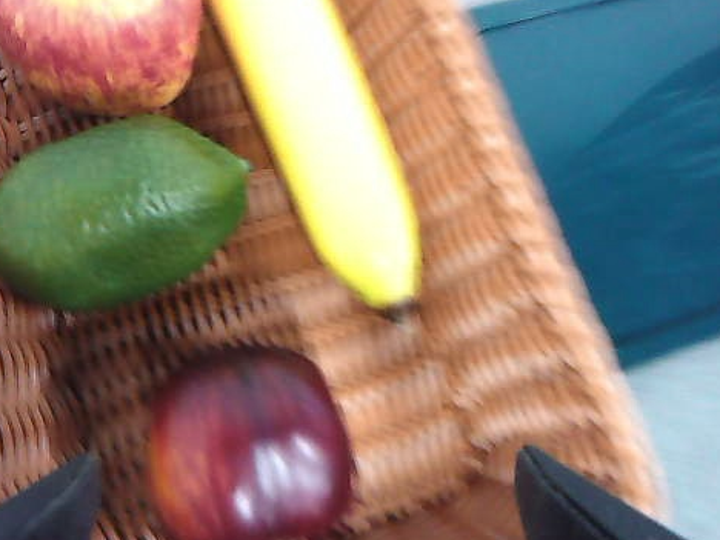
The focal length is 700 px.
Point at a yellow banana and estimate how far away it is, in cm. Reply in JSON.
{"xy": [279, 23], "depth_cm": 23.0}
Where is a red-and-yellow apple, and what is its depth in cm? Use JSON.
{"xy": [94, 13], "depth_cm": 20.6}
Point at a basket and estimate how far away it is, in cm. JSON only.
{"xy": [13, 385], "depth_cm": 21.6}
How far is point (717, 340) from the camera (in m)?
0.282
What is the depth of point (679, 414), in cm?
27.5
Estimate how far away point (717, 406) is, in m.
0.277
